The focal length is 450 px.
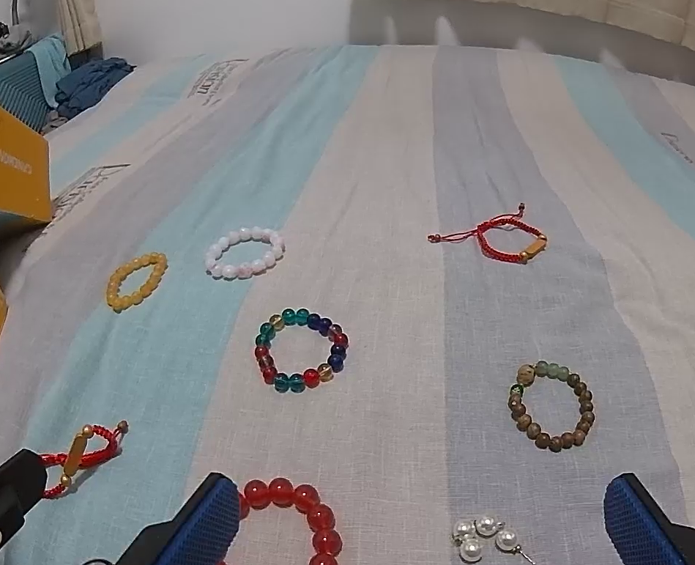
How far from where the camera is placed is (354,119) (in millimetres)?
706

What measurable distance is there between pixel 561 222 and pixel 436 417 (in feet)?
0.901

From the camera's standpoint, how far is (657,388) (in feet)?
0.806

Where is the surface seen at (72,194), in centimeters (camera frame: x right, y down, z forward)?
(-42.7, -14.9, 59.4)

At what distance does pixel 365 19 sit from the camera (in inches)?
44.11

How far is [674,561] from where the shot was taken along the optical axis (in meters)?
0.055

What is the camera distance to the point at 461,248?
377 millimetres

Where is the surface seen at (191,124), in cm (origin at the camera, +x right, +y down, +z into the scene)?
(-30.0, -30.1, 78.5)

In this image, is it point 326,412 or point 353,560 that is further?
point 326,412

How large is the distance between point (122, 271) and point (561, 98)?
856 millimetres

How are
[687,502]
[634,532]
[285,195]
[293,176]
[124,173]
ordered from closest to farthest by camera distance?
[634,532]
[687,502]
[285,195]
[293,176]
[124,173]

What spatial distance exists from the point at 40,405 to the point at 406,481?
0.895ft

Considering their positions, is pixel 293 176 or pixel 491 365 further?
pixel 293 176

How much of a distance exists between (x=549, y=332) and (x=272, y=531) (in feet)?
0.739

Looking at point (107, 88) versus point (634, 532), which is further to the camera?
point (107, 88)

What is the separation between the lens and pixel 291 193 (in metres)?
0.496

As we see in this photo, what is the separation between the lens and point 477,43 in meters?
1.115

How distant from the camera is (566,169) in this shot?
54.1 centimetres

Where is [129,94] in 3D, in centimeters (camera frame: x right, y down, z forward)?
(-59.8, -52.0, 104.5)

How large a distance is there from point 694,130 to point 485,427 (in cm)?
94.8

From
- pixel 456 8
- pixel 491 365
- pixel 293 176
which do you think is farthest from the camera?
pixel 456 8

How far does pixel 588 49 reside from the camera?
1047mm

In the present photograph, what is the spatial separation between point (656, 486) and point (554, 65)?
42.37 inches
